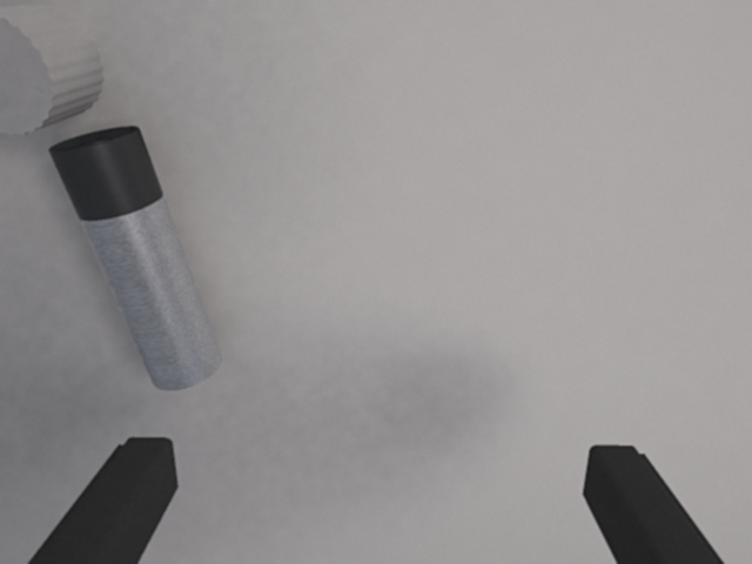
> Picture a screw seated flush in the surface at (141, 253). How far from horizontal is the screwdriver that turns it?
roughly 55°
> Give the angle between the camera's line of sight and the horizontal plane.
roughly 60°
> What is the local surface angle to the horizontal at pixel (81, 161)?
roughly 9°
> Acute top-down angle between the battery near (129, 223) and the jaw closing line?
roughly 80°
